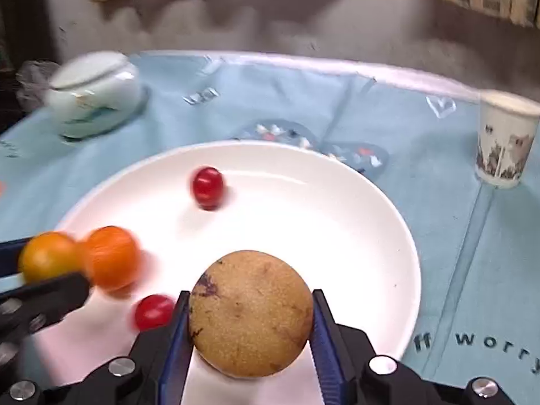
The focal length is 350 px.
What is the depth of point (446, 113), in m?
0.384
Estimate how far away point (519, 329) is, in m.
0.177
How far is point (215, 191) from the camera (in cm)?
27.6
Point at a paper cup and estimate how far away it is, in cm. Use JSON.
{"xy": [509, 118], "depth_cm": 24.5}
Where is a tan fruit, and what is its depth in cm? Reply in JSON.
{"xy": [250, 306], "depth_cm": 9.6}
